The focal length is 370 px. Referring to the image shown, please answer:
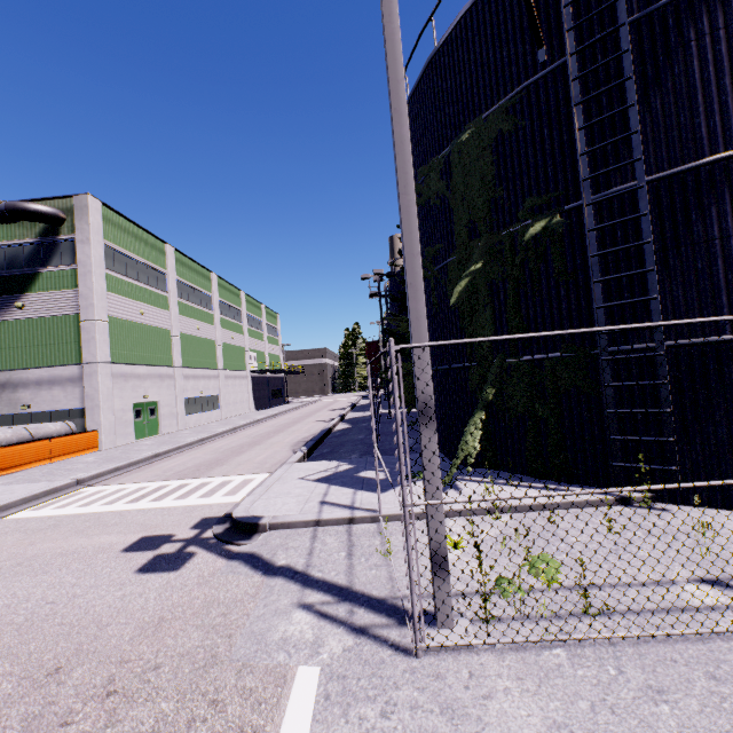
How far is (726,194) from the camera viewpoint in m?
6.26

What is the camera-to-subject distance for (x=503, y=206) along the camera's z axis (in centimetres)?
898

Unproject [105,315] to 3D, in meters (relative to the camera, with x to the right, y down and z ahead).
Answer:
(-15.73, -3.08, 22.12)

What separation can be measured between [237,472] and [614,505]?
1116 cm

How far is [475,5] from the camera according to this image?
30.6ft

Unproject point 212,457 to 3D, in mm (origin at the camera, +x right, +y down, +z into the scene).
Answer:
(-6922, 4091, 16469)

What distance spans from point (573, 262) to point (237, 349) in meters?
40.3

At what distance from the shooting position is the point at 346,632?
411 cm

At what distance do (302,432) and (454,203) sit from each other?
16.3 meters

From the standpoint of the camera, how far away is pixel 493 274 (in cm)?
919

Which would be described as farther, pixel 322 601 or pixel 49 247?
pixel 49 247

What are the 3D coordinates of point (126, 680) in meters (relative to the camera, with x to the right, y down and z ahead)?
(-2.48, 3.25, 3.79)

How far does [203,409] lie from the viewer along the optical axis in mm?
33812

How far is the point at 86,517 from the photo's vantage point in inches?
369

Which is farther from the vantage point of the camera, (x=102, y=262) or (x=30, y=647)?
(x=102, y=262)

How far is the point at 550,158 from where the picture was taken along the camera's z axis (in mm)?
8039

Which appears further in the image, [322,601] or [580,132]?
[580,132]

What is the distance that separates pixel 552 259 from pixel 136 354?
2603cm

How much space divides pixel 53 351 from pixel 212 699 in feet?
82.6

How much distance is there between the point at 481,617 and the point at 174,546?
593 cm

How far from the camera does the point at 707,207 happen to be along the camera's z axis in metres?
6.40

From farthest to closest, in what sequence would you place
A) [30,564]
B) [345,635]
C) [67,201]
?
1. [67,201]
2. [30,564]
3. [345,635]

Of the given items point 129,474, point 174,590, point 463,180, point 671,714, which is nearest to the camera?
point 671,714
